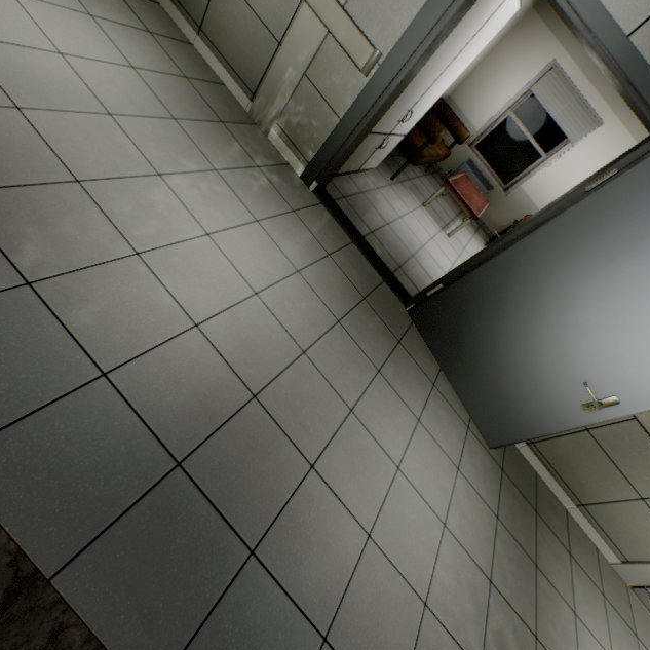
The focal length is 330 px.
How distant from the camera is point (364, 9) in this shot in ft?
8.12

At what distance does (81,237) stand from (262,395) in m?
1.21

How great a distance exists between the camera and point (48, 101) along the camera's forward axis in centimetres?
190

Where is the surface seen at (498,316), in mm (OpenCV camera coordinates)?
(1433, -69, 2713)

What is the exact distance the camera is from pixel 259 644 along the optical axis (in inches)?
51.0

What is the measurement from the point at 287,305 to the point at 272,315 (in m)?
0.17

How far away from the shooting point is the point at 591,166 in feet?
19.3

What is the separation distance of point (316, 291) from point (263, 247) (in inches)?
20.4

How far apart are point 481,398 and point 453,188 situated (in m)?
3.44

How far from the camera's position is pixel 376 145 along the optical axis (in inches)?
146

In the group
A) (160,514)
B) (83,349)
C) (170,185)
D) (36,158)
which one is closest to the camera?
(160,514)

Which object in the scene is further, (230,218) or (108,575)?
(230,218)

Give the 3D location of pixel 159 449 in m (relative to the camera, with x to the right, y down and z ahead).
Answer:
(-0.71, 0.53, 1.41)

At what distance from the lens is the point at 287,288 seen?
2.39m

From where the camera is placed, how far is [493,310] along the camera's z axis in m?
2.73

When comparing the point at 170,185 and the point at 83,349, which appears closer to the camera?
the point at 83,349

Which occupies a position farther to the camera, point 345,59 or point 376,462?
point 345,59

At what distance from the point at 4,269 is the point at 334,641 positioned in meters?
2.14

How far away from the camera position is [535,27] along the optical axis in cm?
550

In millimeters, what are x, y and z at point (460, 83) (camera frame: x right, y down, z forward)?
(2571, -4580, 6222)

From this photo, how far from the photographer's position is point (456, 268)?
302 centimetres

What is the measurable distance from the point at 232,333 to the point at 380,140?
297 centimetres

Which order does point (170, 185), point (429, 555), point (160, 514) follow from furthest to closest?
point (170, 185), point (429, 555), point (160, 514)
